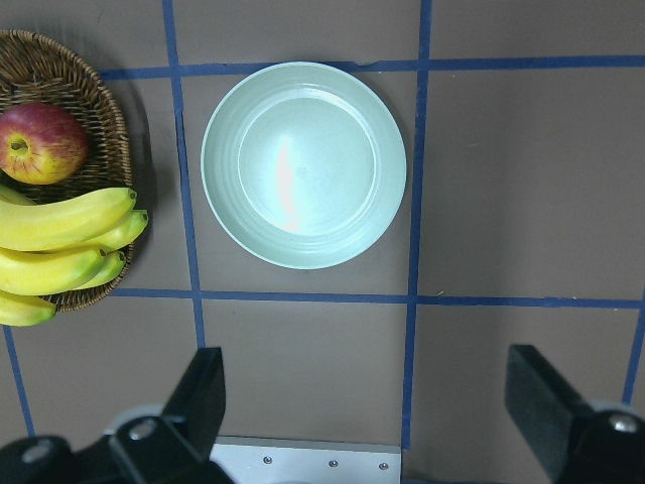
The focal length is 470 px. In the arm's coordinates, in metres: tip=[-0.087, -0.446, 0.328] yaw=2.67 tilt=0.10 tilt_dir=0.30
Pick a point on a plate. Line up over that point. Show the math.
Plate: pixel (303, 151)
Spot straight below the gripper: (372, 191)
Error right in the image ≈ -0.068 m
Error up in the image ≈ 0.039 m
Image right, in the arm's axes = (cos(yaw), sin(yaw)) = (cos(2.67), sin(2.67)) = (-0.891, 0.454)
Image up, in the arm's axes = (-sin(yaw), cos(yaw)) = (-0.454, -0.891)
Move = error right × image right + error up × image up = -0.068 × (-0.891, 0.454) + 0.039 × (-0.454, -0.891) = (0.043, -0.066) m
Target = tip + move = (-0.087, -0.446) + (0.043, -0.066) = (-0.044, -0.512) m
Distance to move = √(0.043² + (-0.066)²) = 0.079 m
Already lined up (within 0.02 m)? 0.079 ≥ 0.02, so no
